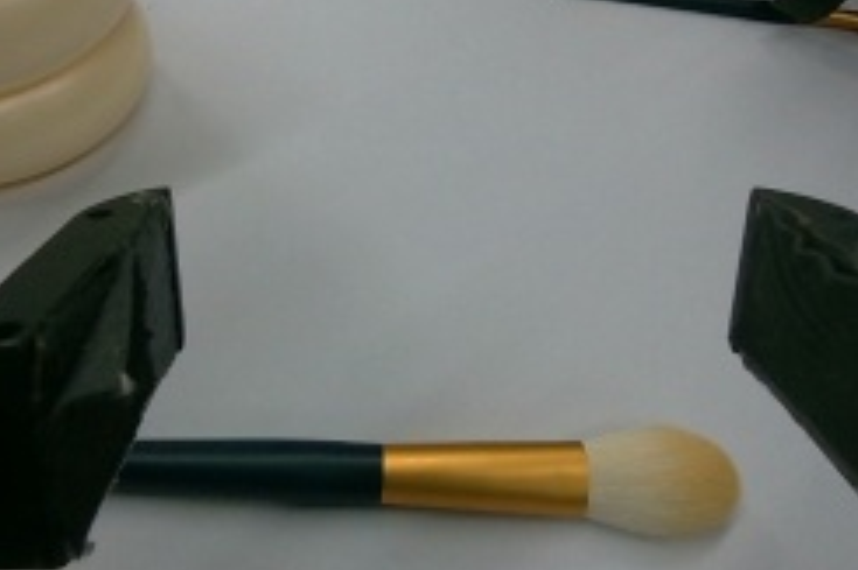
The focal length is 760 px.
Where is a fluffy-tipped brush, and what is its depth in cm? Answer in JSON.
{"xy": [646, 480], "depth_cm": 16.6}
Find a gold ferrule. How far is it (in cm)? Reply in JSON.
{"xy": [453, 477], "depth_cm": 16.5}
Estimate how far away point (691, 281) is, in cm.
22.8
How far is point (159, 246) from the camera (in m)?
0.09
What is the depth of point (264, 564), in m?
0.16
